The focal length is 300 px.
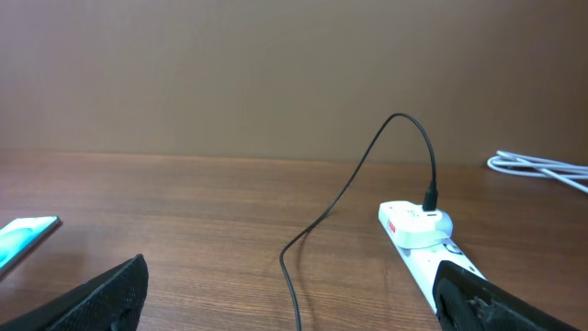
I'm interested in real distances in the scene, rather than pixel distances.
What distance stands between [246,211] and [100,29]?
1.554ft

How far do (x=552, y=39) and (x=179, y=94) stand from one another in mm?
686

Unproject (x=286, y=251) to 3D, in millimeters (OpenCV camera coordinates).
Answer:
(-6, 110, 378)

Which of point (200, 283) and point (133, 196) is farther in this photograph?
point (133, 196)

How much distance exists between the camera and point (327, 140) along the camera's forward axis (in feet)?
2.04

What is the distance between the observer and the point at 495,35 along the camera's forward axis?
0.50 m

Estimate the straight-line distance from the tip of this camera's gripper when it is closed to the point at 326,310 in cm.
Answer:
23.3

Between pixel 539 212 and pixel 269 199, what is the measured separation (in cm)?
41.2

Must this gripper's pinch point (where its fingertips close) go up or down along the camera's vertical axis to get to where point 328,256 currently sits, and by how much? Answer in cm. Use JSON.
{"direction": "down", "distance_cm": 7.9}

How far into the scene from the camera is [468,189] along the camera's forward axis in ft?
1.67

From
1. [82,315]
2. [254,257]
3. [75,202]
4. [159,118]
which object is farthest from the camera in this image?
[159,118]

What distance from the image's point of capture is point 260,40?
0.56 metres

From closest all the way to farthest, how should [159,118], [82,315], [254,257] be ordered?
[82,315], [254,257], [159,118]

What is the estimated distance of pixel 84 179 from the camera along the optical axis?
22.66 inches

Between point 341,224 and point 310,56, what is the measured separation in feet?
1.04

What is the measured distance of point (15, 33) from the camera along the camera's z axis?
611 mm

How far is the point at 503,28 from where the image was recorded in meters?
0.50

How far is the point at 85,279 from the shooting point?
340mm

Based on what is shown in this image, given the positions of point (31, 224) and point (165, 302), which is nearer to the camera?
point (165, 302)

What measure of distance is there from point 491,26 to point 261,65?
15.98 inches

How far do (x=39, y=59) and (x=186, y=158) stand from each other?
0.37 metres

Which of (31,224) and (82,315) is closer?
(82,315)

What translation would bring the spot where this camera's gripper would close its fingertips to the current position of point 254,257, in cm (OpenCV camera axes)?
(-4.5, 8.1, 27.4)

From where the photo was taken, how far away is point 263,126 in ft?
2.06

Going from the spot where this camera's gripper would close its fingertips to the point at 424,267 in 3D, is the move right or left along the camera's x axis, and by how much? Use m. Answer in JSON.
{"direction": "right", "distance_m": 0.142}

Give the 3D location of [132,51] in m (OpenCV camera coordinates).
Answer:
(-0.318, -0.228, 0.594)

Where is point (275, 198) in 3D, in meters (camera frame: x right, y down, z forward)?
(-0.027, 0.056, 0.499)
